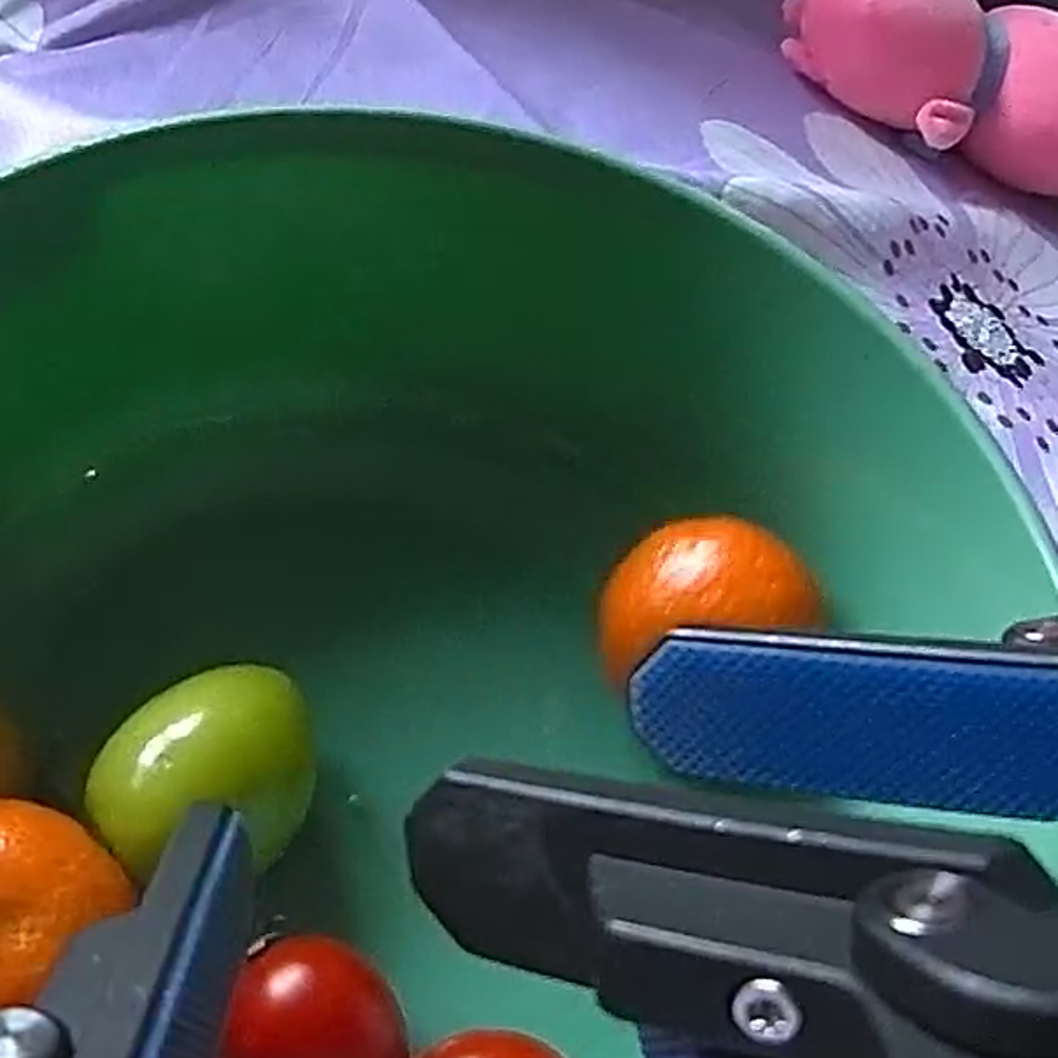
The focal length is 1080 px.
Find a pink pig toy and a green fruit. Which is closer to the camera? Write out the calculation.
Pink pig toy: pixel (1020, 86), depth ≈ 38.9 cm
Green fruit: pixel (230, 736), depth ≈ 16.2 cm
Comparison: 16.2 < 38.9
Answer: green fruit
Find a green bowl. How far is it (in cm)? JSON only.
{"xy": [337, 402], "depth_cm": 21.5}
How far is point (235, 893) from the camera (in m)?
0.104
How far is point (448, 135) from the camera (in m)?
0.183
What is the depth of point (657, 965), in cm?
6.8
